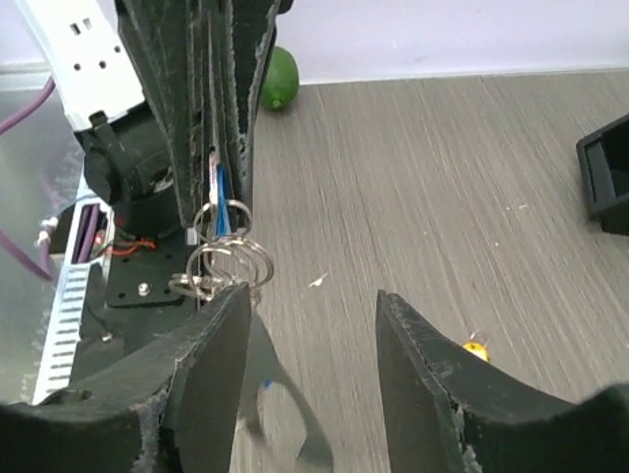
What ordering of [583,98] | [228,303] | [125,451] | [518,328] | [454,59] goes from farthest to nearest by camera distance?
[454,59]
[583,98]
[518,328]
[228,303]
[125,451]

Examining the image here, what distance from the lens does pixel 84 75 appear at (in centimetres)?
39.5

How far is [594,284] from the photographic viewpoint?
50.5 cm

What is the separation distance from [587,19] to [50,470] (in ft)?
2.942

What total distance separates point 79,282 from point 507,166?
473 millimetres

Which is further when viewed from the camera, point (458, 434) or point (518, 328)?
point (518, 328)

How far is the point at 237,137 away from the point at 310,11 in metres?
0.617

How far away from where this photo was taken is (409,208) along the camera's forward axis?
0.566 metres

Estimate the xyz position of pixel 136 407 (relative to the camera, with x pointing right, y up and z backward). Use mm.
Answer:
(-22, -21, -65)

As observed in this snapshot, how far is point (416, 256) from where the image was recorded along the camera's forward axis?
0.524 metres

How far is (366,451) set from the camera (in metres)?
0.402

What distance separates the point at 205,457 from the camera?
0.098 m

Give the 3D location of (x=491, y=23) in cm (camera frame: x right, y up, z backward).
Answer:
(25.2, 30.3, -75.1)

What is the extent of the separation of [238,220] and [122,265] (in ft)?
1.204

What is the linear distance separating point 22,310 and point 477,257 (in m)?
0.428

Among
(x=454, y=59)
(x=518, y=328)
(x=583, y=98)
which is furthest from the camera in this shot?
(x=454, y=59)

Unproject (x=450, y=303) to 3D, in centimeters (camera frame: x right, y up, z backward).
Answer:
(12.5, -6.2, -48.9)

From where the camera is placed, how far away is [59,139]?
624 millimetres

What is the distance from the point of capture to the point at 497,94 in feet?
2.298

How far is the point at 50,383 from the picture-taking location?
0.430 m

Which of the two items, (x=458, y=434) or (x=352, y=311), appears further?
(x=352, y=311)

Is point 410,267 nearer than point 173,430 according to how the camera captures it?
No

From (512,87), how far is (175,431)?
28.92 inches
